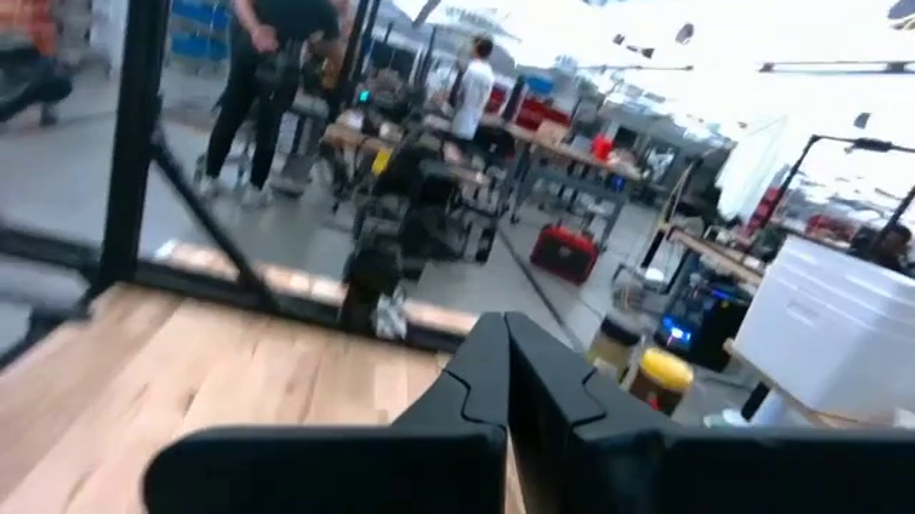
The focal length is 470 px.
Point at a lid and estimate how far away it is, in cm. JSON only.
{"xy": [665, 369], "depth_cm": 44.2}
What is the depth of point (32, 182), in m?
2.50
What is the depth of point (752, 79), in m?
4.87
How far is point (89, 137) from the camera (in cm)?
341.3
